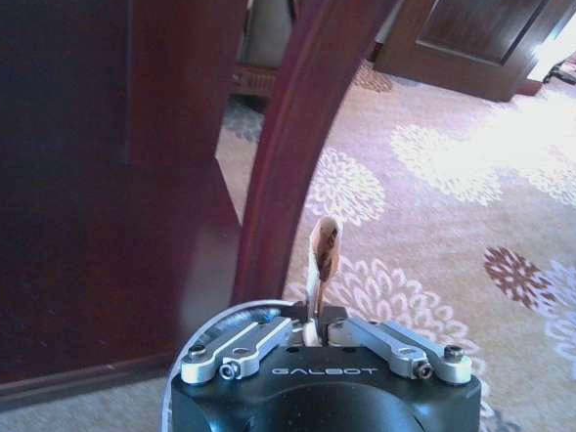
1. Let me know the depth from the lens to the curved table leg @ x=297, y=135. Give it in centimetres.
41.9 cm
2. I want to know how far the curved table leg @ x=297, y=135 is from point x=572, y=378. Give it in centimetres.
86.0 cm
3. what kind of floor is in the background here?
it's a light carpet with a big flower-like pattern on it.
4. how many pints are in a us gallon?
there are 8 pints in a us gallon.
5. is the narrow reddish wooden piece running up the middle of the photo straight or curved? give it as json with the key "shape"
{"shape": "curved"}
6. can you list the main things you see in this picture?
there's a black and silver gripper holding a thin brownish item, some dark reddish wooden furniture, a patterned carpet and a brown wooden panel at the top right.
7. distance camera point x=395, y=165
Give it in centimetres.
123.3 cm
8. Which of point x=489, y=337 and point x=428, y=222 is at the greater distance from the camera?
Point x=428, y=222
